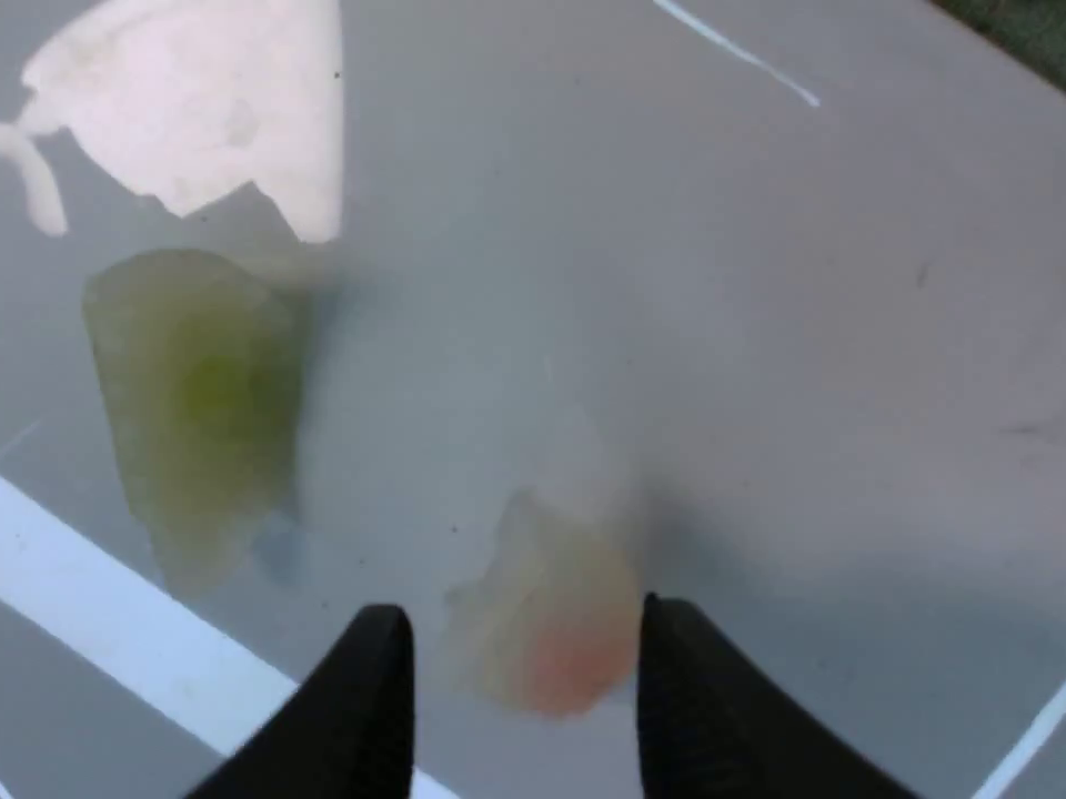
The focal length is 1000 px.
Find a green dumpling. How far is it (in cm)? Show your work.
Position in the image: (200, 400)
Edges: (178, 250), (244, 546)
Size in pixels = √((244 - 178)² + (546 - 250)²) = 303 px
Real size ≈ 5.5 cm
Depth = focal length × real size / size in pixels = 1000 × 5.5 / 303 = 18.2 cm
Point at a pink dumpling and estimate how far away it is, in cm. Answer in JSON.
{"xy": [549, 621], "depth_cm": 17.6}
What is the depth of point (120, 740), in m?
0.202
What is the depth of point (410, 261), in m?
0.168
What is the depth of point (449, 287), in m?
0.168
